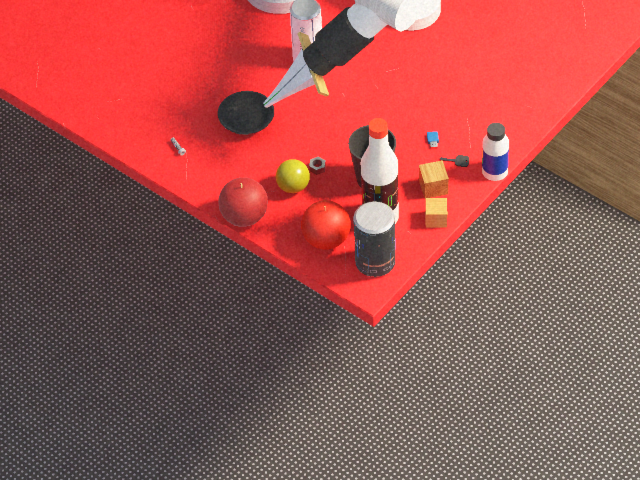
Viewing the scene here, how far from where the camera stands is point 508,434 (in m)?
4.959

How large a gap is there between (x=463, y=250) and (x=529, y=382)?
0.348 metres

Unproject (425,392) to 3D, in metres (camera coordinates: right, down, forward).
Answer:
(0.205, 0.296, 5.026)

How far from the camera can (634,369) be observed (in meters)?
5.042

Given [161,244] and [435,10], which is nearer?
[435,10]

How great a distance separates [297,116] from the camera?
4.440m

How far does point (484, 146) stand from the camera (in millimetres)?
4286

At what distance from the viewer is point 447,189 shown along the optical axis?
169.77 inches

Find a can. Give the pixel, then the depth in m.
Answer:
(374, 239), 4.138 m

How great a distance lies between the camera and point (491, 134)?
13.974ft

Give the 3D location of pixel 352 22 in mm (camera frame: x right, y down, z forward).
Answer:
(53, -352, 4192)

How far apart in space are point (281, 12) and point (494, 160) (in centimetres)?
53.2

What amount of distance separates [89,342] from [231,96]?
0.874 metres

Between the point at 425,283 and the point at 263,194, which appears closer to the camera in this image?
the point at 263,194

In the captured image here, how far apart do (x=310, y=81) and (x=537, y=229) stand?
3.691ft

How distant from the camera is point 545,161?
17.542 feet

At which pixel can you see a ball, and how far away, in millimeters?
[292, 176], 4293 millimeters

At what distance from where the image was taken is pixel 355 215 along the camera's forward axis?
414.7cm
